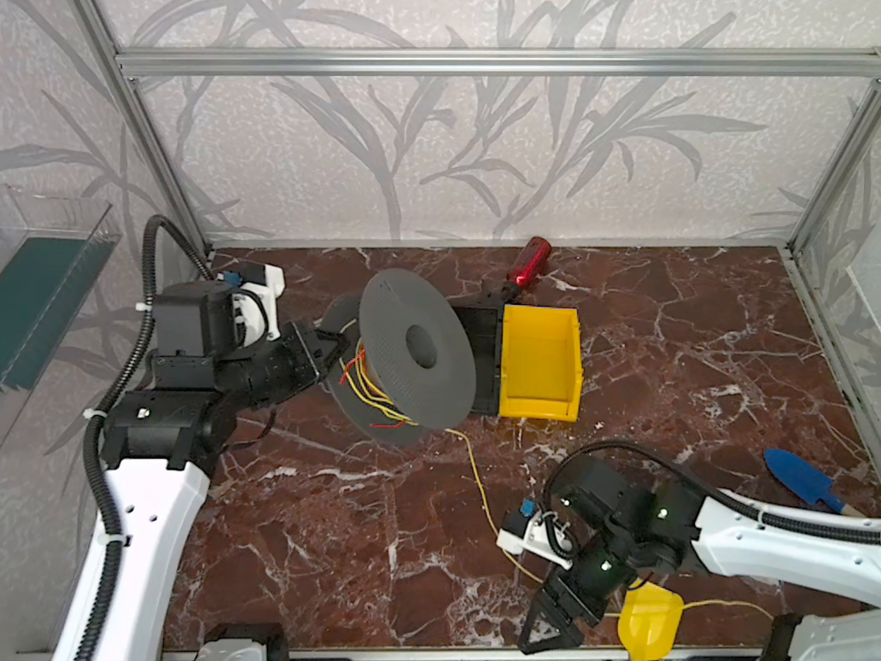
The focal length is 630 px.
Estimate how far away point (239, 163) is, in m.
1.135
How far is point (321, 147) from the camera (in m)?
1.112
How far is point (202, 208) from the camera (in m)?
1.207
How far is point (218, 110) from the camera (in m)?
1.050
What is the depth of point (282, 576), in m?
0.845
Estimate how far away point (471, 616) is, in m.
0.813
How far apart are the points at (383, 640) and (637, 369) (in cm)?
56.4
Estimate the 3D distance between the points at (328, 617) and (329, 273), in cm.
60.6
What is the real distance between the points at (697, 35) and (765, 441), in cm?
63.3
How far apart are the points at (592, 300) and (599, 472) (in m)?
0.539
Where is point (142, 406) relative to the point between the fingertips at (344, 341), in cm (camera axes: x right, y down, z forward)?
-10.8, 3.5, -23.8
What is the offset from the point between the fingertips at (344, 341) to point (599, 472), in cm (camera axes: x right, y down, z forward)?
28.1, 13.3, -6.8
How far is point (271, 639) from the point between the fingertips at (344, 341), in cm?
32.1
